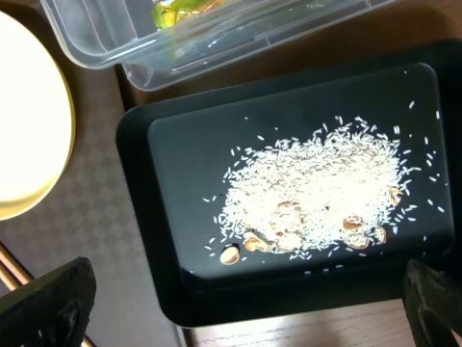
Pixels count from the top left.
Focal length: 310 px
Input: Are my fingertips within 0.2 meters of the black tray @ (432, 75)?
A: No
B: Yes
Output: A
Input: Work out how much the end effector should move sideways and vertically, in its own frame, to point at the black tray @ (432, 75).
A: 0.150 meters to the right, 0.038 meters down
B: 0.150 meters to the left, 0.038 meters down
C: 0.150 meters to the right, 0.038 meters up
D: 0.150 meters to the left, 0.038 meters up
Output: C
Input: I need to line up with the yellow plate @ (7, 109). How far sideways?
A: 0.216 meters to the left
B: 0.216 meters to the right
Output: A
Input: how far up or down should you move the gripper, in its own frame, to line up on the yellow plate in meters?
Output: 0.007 meters up
